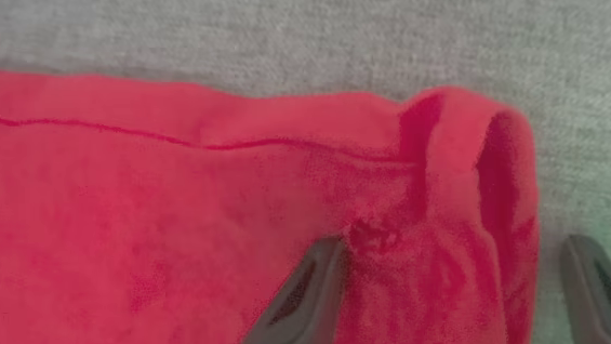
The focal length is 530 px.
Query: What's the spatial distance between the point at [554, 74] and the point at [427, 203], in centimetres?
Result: 3.6cm
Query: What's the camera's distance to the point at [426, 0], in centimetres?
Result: 10.4cm
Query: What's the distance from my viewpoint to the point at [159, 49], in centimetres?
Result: 11.9cm
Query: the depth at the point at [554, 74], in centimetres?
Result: 9.5cm
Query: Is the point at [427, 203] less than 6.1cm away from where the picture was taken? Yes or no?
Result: no
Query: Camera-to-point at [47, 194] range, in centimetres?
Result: 11.6cm
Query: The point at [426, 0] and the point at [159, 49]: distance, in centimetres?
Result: 5.6cm
